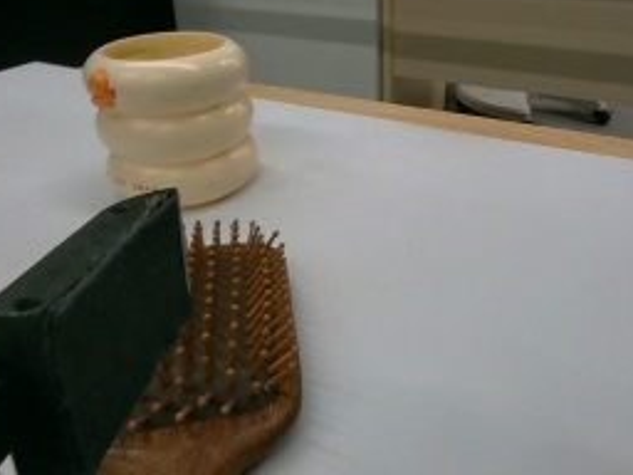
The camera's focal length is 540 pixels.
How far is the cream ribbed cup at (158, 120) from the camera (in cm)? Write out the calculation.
True span ≈ 9.5 cm
Edge pixels: (97, 127), (250, 111)
Apparent span = sqrt((250 - 97)^2 + (127 - 111)^2) = 154 px
Distance from the camera = focal length * true span / apparent span = 540 * 9.5 / 154 = 33.3 cm
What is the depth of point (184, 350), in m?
0.208
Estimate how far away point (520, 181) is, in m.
0.392
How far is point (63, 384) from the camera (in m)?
0.062
